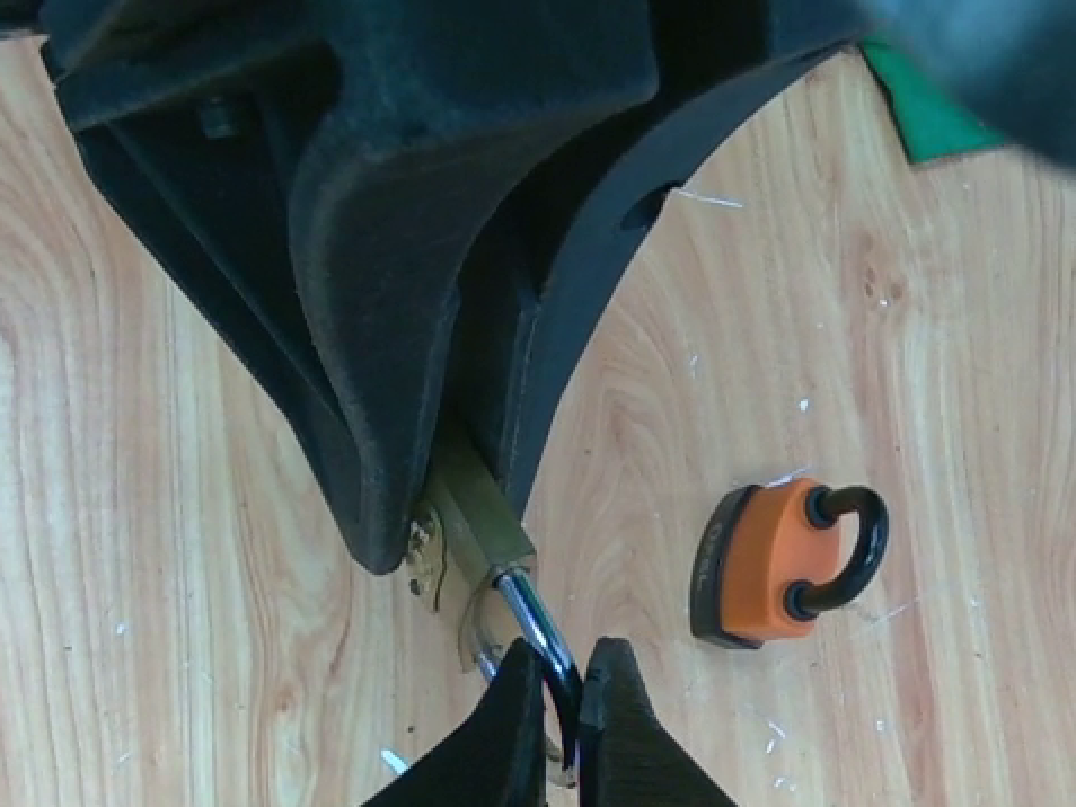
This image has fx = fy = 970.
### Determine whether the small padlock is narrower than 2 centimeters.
No.

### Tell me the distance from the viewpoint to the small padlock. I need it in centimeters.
25.0

